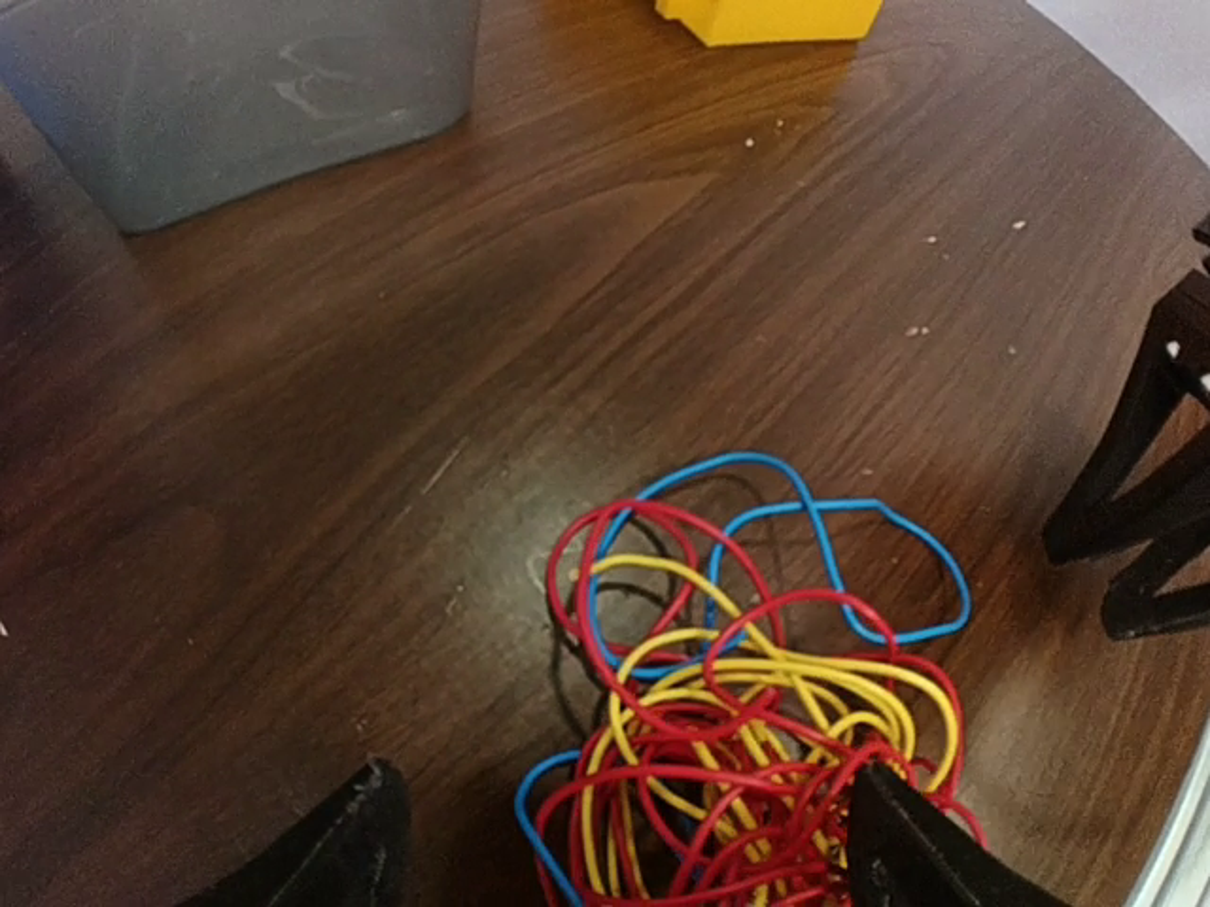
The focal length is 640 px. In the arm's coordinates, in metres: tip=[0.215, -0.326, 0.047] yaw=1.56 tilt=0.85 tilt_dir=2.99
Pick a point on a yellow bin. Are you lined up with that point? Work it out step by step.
Yellow bin: pixel (715, 29)
Going straight down, the gripper lands at: (610, 791)
Gap right in the picture ≈ 0.040 m
Gap up in the picture ≈ 0.267 m
Picture right, in the arm's axes = (cos(yaw), sin(yaw)) = (cos(1.56), sin(1.56)) = (0.011, 1.000)
Picture up, in the arm's axes = (-sin(yaw), cos(yaw)) = (-1.000, 0.011)
Move = gap right × picture right + gap up × picture up = 0.040 × (0.011, 1.000) + 0.267 × (-1.000, 0.011) = (-0.267, 0.043) m
New position = tip + move = (0.215, -0.326) + (-0.267, 0.043) = (-0.052, -0.283) m
Length of the move = √((-0.267)² + 0.043²) = 0.270 m
Lined up (within 0.02 m)? 0.270 ≥ 0.02, so no
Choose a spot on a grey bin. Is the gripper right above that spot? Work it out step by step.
Grey bin: pixel (178, 104)
Going straight down, the gripper lands at: (610, 791)
Gap right in the picture ≈ -0.121 m
Gap up in the picture ≈ 0.147 m
Picture right, in the arm's axes = (cos(yaw), sin(yaw)) = (cos(1.56), sin(1.56)) = (0.011, 1.000)
Picture up, in the arm's axes = (-sin(yaw), cos(yaw)) = (-1.000, 0.011)
Move = gap right × picture right + gap up × picture up = -0.121 × (0.011, 1.000) + 0.147 × (-1.000, 0.011) = (-0.148, -0.119) m
New position = tip + move = (0.215, -0.326) + (-0.148, -0.119) = (0.067, -0.445) m
Length of the move = √((-0.148)² + (-0.119)²) = 0.190 m
Lined up (within 0.02 m)? 0.190 ≥ 0.02, so no
